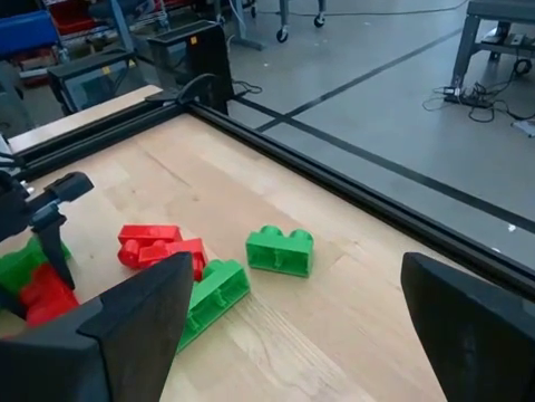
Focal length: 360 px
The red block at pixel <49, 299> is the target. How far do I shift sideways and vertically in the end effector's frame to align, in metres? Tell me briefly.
Go 0.208 metres left and 0.144 metres down.
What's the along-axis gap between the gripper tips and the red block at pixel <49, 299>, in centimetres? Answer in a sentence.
Along the gripper's pointing direction, the red block at pixel <49, 299> lies ahead of the fingertips by 18.1 centimetres.
